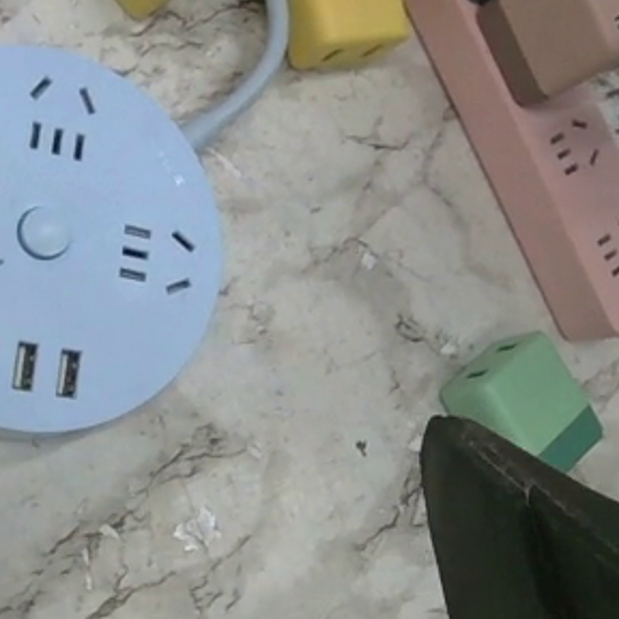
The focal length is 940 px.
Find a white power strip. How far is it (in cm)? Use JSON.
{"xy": [24, 211], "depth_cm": 25.1}
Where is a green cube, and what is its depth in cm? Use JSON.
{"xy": [512, 390], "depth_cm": 31.9}
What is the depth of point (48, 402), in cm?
24.5
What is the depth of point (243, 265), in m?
0.311
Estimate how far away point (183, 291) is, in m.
0.267
